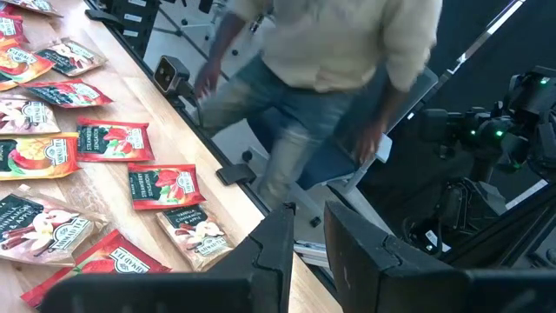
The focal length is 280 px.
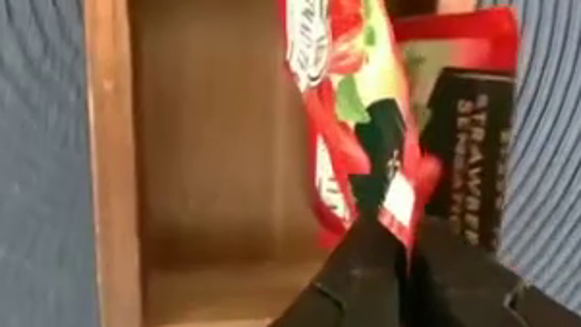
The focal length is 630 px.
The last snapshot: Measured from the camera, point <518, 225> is 19.6 centimetres away.
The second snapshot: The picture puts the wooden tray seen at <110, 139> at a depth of 12.6 centimetres.
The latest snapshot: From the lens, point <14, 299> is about 17.6 centimetres away.
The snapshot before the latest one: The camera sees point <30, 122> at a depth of 27.5 centimetres.
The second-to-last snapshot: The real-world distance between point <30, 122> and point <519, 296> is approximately 37.0 centimetres.
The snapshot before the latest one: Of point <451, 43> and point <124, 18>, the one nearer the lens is point <124, 18>.
